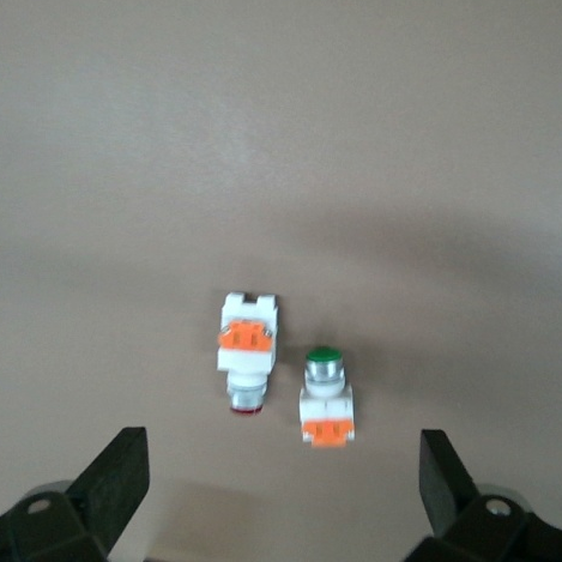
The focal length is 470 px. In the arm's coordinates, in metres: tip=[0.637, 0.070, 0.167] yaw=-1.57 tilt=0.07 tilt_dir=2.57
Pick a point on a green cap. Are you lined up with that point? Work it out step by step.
Green cap: pixel (327, 402)
Going straight down, the gripper lands at: (307, 331)
Gap right in the picture ≈ 0.014 m
Gap up in the picture ≈ -0.044 m
Picture right, in the arm's axes = (cos(yaw), sin(yaw)) = (cos(-1.57), sin(-1.57)) = (0.001, -1.000)
Picture up, in the arm's axes = (-sin(yaw), cos(yaw)) = (1.000, 0.001)
Move = gap right × picture right + gap up × picture up = 0.014 × (0.001, -1.000) + (-0.044) × (1.000, 0.001) = (-0.044, -0.014) m
Goal = tip + move = (0.637, 0.070) + (-0.044, -0.014) = (0.593, 0.056) m
Distance to move = √((-0.044)² + (-0.014)²) = 0.046 m
Lined up (within 0.02 m)? 0.046 ≥ 0.02, so no
